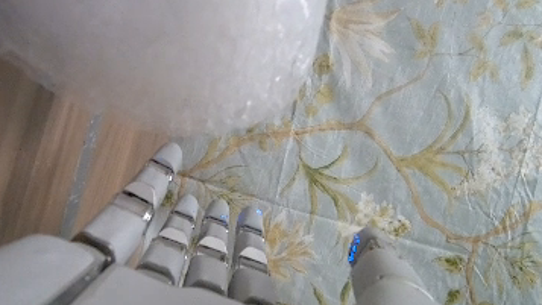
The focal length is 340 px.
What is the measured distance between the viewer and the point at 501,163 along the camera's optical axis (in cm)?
52.4

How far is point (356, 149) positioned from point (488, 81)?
0.197 metres

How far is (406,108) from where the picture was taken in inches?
20.33

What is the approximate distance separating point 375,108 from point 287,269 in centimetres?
24.7

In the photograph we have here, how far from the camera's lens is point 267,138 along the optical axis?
1.644 feet

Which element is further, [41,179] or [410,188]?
[410,188]

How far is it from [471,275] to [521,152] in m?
0.175

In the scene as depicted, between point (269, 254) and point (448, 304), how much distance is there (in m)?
0.276

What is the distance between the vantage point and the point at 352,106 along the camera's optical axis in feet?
1.683

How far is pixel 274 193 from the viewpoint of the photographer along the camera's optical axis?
1.620 feet

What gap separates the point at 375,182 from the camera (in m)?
0.507

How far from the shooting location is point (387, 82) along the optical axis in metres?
0.518

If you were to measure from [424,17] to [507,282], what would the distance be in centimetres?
37.4

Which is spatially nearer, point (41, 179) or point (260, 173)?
point (41, 179)

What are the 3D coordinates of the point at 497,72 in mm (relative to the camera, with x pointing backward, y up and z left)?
(-529, 96, -308)

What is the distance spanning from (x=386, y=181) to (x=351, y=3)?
9.33 inches

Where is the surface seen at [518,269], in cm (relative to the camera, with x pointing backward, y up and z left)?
(-52.1, -16.2, -35.8)

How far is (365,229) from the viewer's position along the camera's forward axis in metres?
0.503

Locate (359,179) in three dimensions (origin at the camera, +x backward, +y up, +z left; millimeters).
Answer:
(-506, -40, -124)

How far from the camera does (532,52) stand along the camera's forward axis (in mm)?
538
